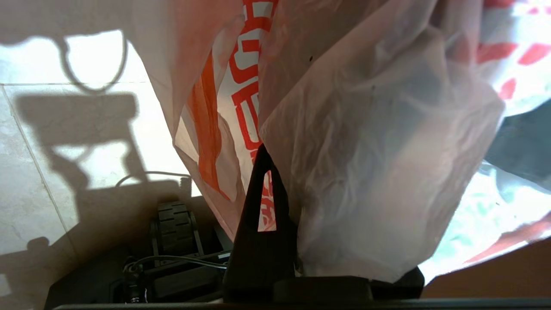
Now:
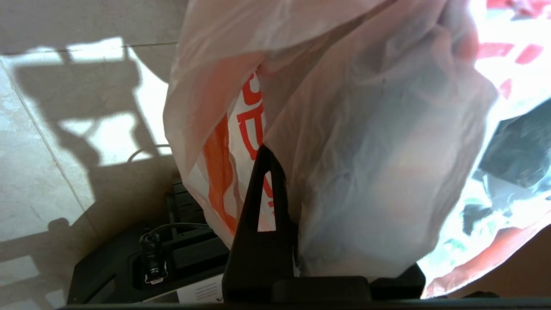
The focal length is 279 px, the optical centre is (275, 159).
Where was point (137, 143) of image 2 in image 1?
[127, 169]
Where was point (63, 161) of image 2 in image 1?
[52, 183]
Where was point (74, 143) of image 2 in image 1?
[65, 167]
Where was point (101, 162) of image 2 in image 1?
[90, 186]
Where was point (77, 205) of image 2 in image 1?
[60, 226]
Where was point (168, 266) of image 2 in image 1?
[149, 295]
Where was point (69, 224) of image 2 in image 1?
[50, 243]
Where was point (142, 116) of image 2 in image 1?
[135, 144]
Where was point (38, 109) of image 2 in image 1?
[34, 134]
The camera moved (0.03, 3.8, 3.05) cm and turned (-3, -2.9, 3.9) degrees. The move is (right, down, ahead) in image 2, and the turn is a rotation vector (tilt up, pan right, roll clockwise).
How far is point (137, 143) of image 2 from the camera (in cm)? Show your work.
Match in image 1: (127, 169)
Lens distortion: small
Corrected for the turn = (127, 169) rotated by (3, 2.9, -3.9) degrees = (145, 164)
Disparity in y = 164 − 143 = 21 px
Pixels from centre = 164 − 159 = 5 px
Depth = (focal length × move down − pixels from centre × move ahead) / disparity = (279 × 3.8 − 5 × 3.05) / 21 = (1060.2 − 15.25) / 21 = 1044.95 / 21 = 49.8 cm
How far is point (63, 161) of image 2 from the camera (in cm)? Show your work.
Match in image 1: (52, 183)
Lens distortion: small
Corrected for the turn = (52, 183) rotated by (3, 2.9, -3.9) degrees = (77, 182)
Disparity in y = 182 − 161 = 21 px
Pixels from centre = 182 − 159 = 23 px
Depth = (focal length × move down − pixels from centre × move ahead) / disparity = (279 × 3.8 − 23 × 3.05) / 21 = (1060.2 − 70.15) / 21 = 990.05 / 21 = 47.1 cm
